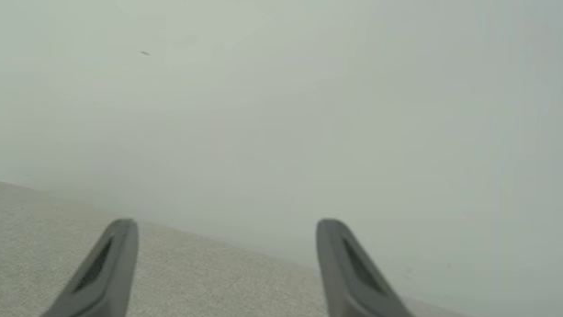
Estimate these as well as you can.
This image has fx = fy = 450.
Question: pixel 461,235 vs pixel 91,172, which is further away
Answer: pixel 91,172

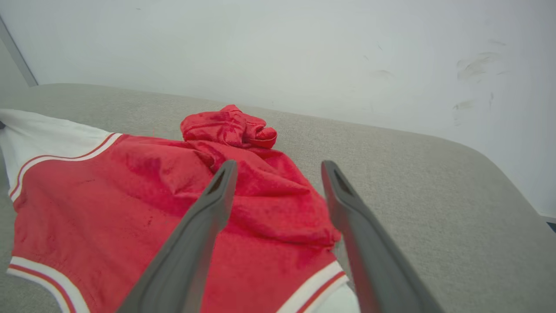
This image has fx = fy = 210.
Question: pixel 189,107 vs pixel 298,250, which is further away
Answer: pixel 189,107

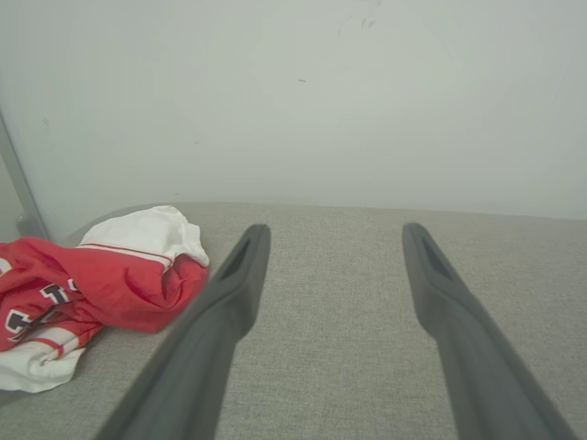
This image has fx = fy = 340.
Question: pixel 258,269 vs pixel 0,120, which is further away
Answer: pixel 0,120

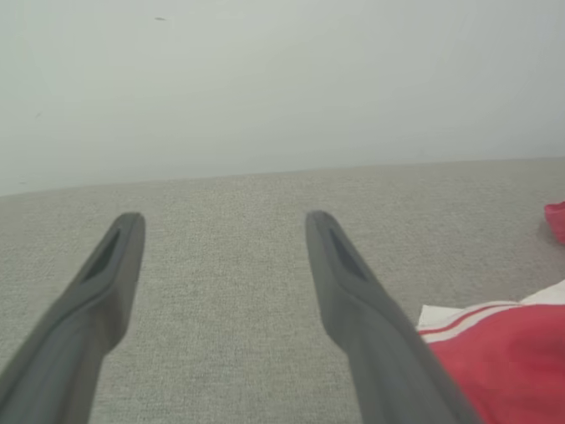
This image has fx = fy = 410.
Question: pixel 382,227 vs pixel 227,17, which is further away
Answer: pixel 227,17

